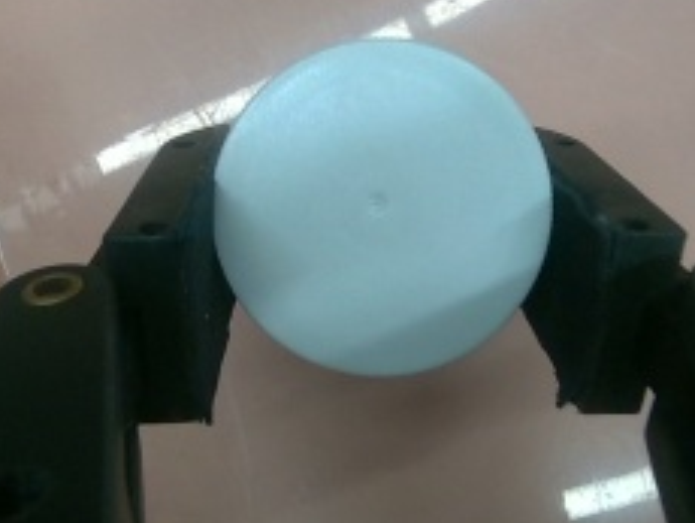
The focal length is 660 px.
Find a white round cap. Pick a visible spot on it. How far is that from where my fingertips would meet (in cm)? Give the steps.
Where the fingertips would meet: pixel (362, 193), depth: about 10.8 cm
White round cap: pixel (382, 213), depth: about 7.1 cm
Forward = object depth - fingertip depth = 7.1 - 10.8 = -3.7 cm
Right of the fingertips: about 0.1 cm
Down from the fingertips: about 0.4 cm
Total distance = sqrt(forward^2 + right^2 + down^2) = sqrt((-3.7)^2 + 0.1^2 + 0.4^2) = 3.7 cm
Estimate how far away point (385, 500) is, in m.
0.126
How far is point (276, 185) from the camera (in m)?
0.072
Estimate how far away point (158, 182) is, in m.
0.076
